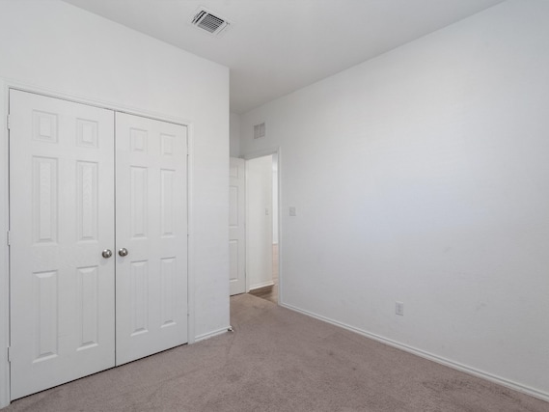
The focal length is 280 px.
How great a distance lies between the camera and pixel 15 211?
188 centimetres

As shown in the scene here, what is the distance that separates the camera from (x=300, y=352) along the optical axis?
2559mm

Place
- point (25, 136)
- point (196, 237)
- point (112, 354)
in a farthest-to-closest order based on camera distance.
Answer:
point (196, 237) > point (112, 354) > point (25, 136)

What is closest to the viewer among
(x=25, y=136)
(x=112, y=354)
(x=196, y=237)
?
(x=25, y=136)

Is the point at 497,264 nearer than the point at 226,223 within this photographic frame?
Yes

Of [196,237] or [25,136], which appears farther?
[196,237]

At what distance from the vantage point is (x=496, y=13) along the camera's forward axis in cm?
213

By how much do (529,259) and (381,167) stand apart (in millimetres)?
1336

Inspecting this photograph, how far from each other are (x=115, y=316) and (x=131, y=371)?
45cm

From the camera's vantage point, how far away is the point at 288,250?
12.4 feet

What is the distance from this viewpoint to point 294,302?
12.1 feet

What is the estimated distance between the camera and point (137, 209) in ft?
7.91

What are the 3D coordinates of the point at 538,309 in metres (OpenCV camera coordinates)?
(1.84, 0.72, 1.98)

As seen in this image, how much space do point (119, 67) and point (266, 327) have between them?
9.41 feet

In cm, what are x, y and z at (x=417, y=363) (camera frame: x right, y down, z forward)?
(121, 133, 239)

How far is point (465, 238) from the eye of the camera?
7.53 ft

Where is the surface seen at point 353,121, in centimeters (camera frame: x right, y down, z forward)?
(85, -92, 305)

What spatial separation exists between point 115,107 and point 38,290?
4.87 ft

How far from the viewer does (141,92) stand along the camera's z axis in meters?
2.45

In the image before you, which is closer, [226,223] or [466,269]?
[466,269]

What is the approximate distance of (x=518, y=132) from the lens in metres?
2.05

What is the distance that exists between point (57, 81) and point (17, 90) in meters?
0.25

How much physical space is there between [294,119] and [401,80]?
1.38 metres
